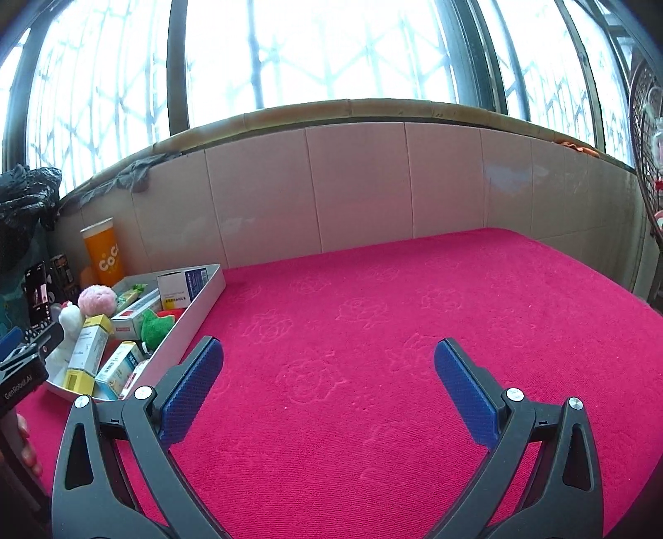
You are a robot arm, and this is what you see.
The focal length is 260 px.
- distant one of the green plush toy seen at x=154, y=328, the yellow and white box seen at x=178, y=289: the yellow and white box
